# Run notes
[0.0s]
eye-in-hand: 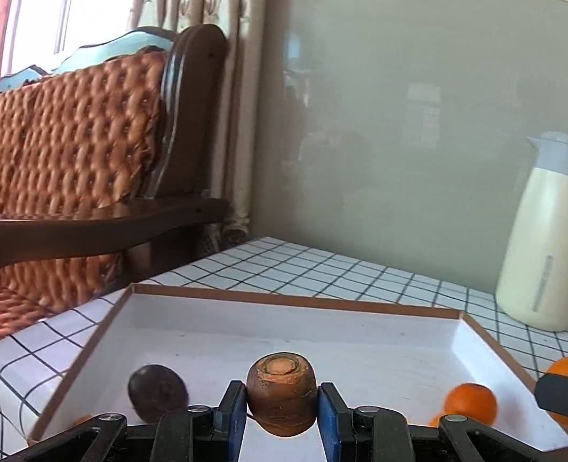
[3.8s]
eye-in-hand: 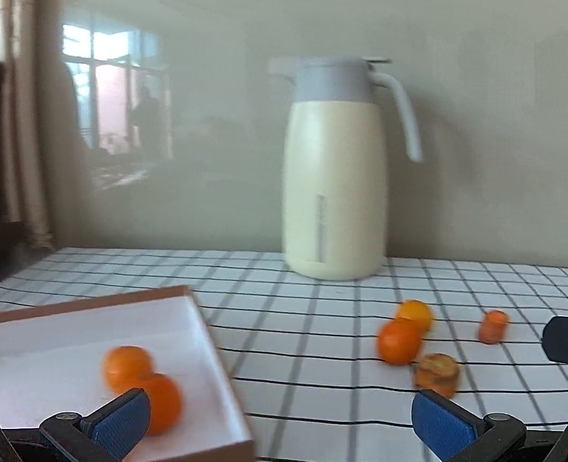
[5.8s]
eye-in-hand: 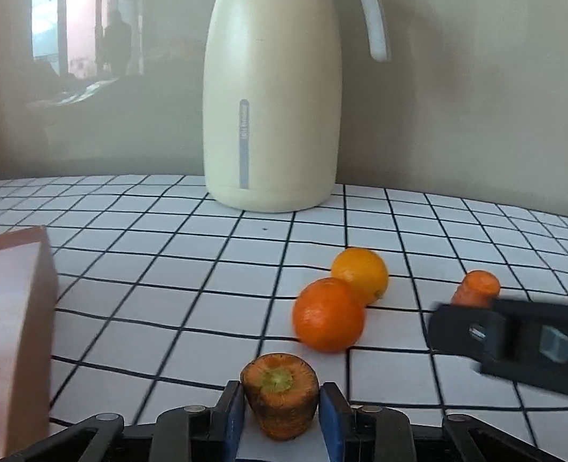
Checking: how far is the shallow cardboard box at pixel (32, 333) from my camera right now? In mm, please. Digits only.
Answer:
157
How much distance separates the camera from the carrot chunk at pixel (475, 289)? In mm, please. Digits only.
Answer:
225
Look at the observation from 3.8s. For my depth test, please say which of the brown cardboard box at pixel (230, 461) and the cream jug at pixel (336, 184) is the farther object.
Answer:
cream jug
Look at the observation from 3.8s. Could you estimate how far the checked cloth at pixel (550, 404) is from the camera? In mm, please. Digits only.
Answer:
231
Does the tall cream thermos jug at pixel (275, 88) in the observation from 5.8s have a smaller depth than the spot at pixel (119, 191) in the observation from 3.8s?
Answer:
Yes
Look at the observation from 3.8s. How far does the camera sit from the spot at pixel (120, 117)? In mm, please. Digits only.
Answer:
634
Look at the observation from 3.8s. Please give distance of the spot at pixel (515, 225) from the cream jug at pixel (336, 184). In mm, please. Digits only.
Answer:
324
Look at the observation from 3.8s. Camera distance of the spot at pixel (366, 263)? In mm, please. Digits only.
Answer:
483
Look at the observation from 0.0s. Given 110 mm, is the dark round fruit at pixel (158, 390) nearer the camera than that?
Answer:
No
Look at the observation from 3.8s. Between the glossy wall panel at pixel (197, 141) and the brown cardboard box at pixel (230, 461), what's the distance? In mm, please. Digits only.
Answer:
536
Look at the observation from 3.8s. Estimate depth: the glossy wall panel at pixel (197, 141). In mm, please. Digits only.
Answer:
621
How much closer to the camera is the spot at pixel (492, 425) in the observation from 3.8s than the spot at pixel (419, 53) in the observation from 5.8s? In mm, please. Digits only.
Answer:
337
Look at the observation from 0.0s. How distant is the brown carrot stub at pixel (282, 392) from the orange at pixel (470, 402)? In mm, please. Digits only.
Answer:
189
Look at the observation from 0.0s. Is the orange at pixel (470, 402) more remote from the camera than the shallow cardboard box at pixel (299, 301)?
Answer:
No
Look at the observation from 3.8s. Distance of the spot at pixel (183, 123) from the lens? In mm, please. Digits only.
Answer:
617
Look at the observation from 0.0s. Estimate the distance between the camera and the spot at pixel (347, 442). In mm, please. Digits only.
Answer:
92
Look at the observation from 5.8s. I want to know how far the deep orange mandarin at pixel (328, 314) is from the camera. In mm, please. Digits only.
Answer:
191
